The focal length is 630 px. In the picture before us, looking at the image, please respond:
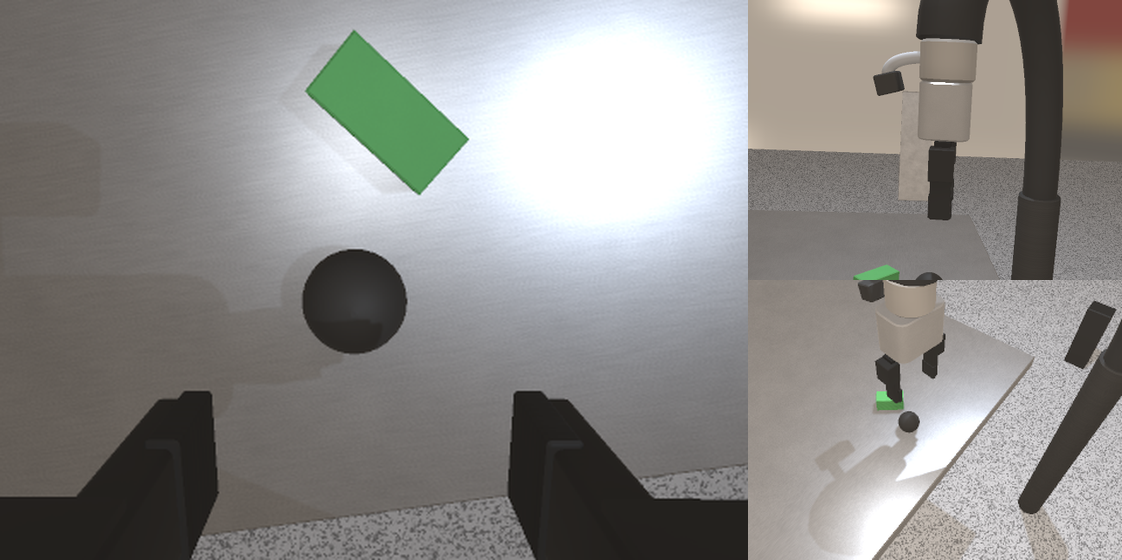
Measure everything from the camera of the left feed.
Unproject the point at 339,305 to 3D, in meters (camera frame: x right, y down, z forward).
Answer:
(-0.012, 0.009, 0.218)

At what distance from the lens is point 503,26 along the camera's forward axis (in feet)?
0.786

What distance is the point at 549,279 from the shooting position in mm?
258

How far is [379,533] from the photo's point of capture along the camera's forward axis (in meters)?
1.123

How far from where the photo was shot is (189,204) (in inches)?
9.82

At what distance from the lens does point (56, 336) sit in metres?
0.259

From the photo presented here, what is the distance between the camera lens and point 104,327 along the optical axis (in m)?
0.259

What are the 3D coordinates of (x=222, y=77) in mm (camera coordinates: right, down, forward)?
(-58, -76, 241)

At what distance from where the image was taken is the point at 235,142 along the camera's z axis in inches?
9.66

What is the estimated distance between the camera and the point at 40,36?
0.777 ft

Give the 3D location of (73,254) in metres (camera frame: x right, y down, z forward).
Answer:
(-0.123, -0.010, 0.253)

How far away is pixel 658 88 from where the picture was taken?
0.803ft

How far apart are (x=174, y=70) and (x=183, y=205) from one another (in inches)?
1.97
